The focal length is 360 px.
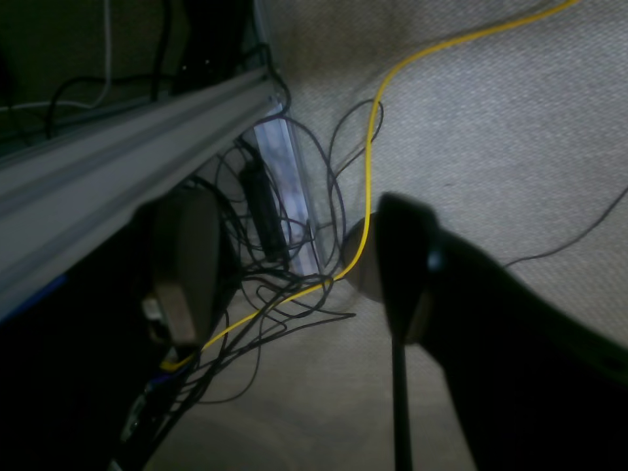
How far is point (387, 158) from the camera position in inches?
29.63

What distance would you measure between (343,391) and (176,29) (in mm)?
1052

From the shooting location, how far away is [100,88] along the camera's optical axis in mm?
816

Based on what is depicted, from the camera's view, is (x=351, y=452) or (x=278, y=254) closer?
(x=278, y=254)

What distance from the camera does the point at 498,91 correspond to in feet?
2.18

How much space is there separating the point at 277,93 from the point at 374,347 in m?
0.70

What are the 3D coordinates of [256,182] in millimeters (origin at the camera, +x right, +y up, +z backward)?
(-121, 112, -749)

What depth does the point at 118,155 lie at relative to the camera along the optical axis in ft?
0.93

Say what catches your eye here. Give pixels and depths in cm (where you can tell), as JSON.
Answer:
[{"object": "aluminium frame rail", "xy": [70, 171]}, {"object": "yellow cable", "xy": [370, 131]}, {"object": "grey carpeted floor", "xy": [496, 131], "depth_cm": 69.5}]

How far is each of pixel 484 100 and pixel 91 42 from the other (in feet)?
2.74

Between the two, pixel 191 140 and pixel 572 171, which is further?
pixel 572 171

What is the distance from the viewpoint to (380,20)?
25.37 inches

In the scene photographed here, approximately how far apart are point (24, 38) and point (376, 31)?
2.626ft

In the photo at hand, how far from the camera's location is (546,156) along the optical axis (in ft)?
2.29

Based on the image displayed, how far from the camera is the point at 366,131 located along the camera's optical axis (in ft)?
2.43

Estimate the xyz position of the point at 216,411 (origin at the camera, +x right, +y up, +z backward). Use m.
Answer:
(-0.356, -0.642, -1.288)

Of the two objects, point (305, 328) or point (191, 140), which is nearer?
point (191, 140)

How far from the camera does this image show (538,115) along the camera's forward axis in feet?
2.21
